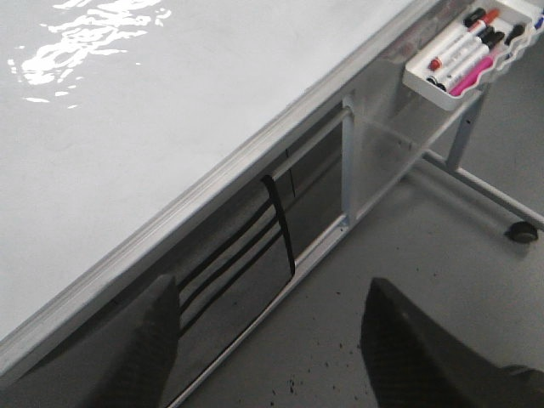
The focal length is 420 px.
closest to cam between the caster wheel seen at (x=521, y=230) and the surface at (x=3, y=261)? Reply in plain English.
In this photo, of the caster wheel seen at (x=521, y=230) and the surface at (x=3, y=261), the one closer to the camera is the surface at (x=3, y=261).
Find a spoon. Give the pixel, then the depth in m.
There isn't a spoon in this view.
